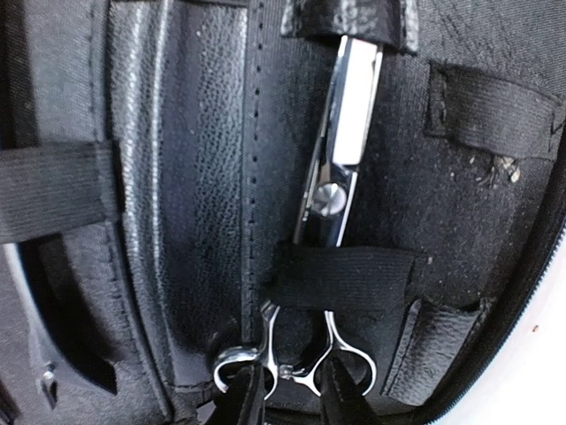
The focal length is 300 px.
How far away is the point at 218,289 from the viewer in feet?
0.255

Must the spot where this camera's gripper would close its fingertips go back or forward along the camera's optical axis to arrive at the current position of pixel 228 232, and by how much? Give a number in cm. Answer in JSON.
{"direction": "back", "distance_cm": 1.8}

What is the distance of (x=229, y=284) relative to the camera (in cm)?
7.8

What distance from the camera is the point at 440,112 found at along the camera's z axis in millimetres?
67

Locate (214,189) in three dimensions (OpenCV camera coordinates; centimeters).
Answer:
(-1.7, -0.5, 7.0)

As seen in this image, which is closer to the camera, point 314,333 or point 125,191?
point 125,191

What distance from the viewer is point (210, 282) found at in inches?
3.02

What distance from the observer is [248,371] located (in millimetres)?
81

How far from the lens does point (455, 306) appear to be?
0.290ft

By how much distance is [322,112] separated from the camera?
2.55 inches

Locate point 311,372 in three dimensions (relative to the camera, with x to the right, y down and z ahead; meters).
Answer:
(0.008, 0.051, 0.086)

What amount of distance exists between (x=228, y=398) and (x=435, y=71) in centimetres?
9.9

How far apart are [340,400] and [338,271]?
0.034 meters

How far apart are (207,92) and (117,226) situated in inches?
1.47

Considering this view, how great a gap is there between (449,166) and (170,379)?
10.9cm

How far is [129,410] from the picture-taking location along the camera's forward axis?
0.085 metres

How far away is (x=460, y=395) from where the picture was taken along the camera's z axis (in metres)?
0.101

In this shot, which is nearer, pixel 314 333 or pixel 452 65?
pixel 452 65

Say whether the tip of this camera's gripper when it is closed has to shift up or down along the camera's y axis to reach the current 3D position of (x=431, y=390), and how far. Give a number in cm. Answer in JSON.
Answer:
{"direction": "down", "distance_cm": 1.8}

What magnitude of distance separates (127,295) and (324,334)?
58 millimetres

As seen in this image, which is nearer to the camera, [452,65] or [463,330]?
[452,65]

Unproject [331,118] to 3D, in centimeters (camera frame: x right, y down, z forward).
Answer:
(1.0, -2.0, 6.3)

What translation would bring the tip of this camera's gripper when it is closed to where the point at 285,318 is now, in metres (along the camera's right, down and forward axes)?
(-0.002, -0.023, -0.009)

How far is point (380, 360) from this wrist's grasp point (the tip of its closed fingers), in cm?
3.2

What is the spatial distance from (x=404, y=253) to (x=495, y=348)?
65mm
